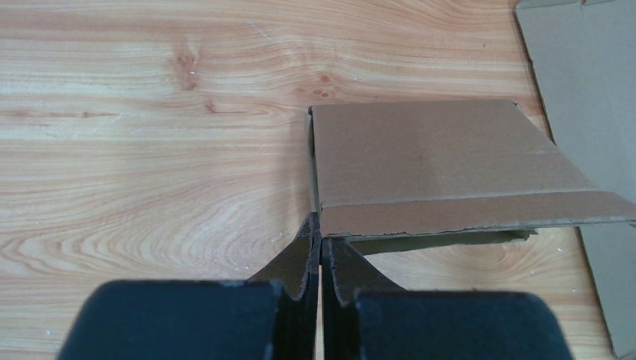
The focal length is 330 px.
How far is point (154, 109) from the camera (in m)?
0.207
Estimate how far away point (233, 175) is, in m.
0.207
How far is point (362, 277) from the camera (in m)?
0.080
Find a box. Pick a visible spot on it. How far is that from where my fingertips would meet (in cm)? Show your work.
Where the fingertips would meet: pixel (320, 221), depth ~ 14.9 cm
Box: pixel (440, 172), depth ~ 15.1 cm
Forward = object depth - fingertip depth = 15.1 - 14.9 = 0.2 cm
Right of the fingertips ~ 5.6 cm
Down from the fingertips ~ -2.2 cm
Distance = sqrt(forward**2 + right**2 + down**2) = sqrt(0.2**2 + 5.6**2 + (-2.2)**2) = 6.0 cm
